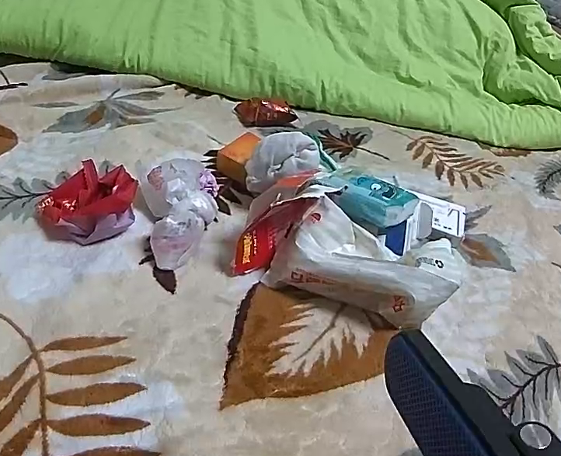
Along the camera's viewing axis, the surface at (279, 66) is 623 millimeters out.
The distance between the lens and the surface at (314, 367) is 264 millimeters.
Looking through the camera, the surface at (229, 290) is about 307 millimeters away.
The 3D distance between the surface at (229, 290) and the surface at (9, 95) comes to 389 millimeters.
The range from the camera to the surface at (263, 150) is 377 millimeters.
The camera depth at the surface at (464, 145) is 642 millimeters.
The camera depth at the surface at (9, 95) is 484 millimeters.
